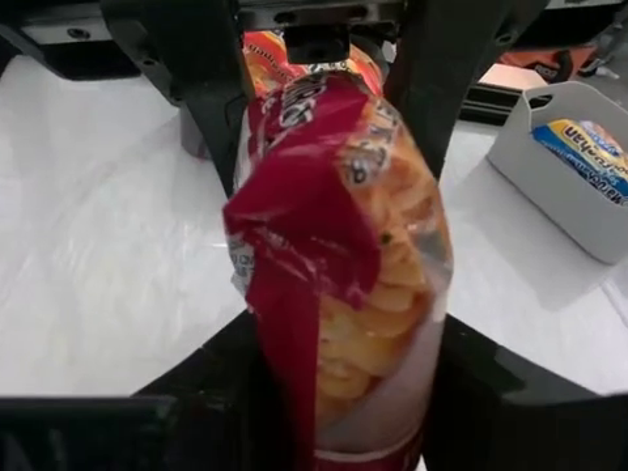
What's the camera's distance to the point at column 165, row 295?
11.1 in

What distance separates the point at column 564, row 389 from the point at column 262, row 240?
1.9 in

The point at column 564, row 389 is how far from the camera?
2.4 in

Looking from the camera, how much further away is the point at column 467, row 109 than the point at column 378, row 46?
3.4 in

Guess how far the point at column 262, row 240 is from the lens.
2.5 in

please estimate depth for the point at column 166, row 233
12.3 in

